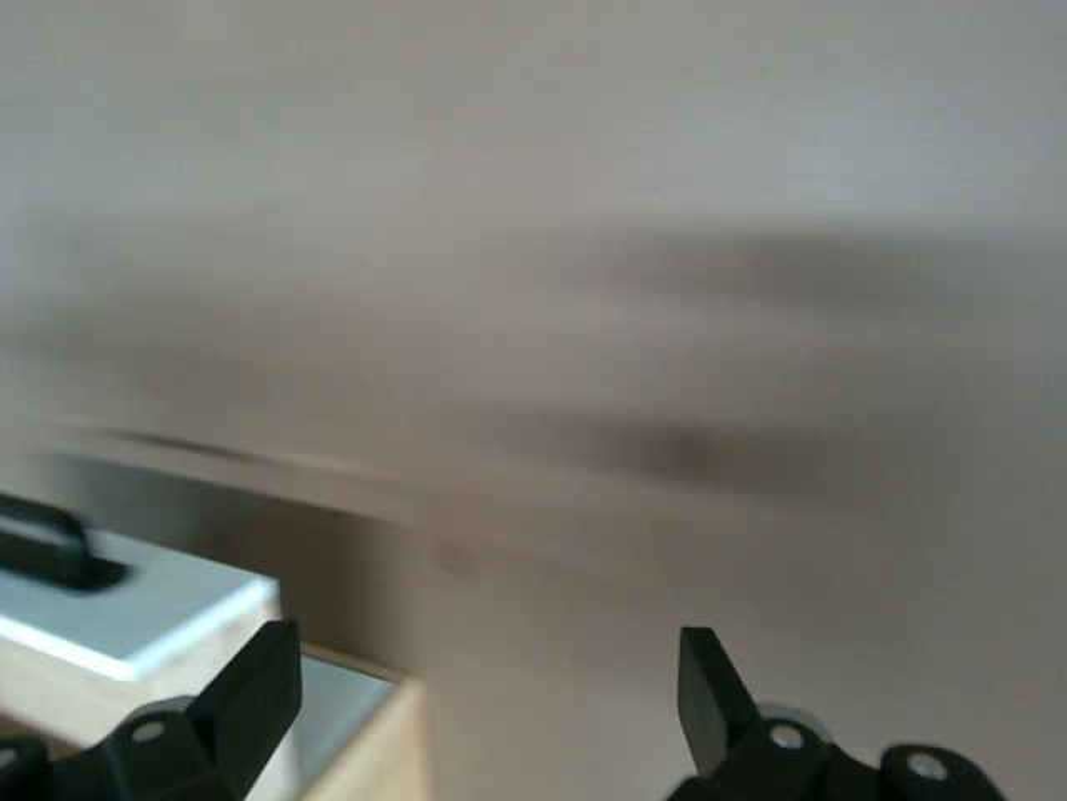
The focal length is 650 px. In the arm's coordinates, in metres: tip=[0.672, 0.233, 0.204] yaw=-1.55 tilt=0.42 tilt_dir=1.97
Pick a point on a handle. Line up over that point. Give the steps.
Handle: at (60, 559)
Where the gripper would land: (660, 419)
Gap right in the picture ≈ -0.267 m
Gap up in the picture ≈ -0.056 m
Picture right, in the arm's axes = (cos(yaw), sin(yaw)) = (cos(-1.55), sin(-1.55)) = (0.021, -1.000)
Picture up, in the arm's axes = (-sin(yaw), cos(yaw)) = (1.000, 0.021)
Move = gap right * picture right + gap up * picture up = -0.267 * (0.021, -1.000) + (-0.056) * (1.000, 0.021) = (-0.062, 0.266) m
New position = tip + move = (0.672, 0.233) + (-0.062, 0.266) = (0.610, 0.499) m
Length of the move = sqrt((-0.062)^2 + 0.266^2) = 0.273 m
Lined up to begin with (within 0.02 m)? 0.273 >= 0.02, so no
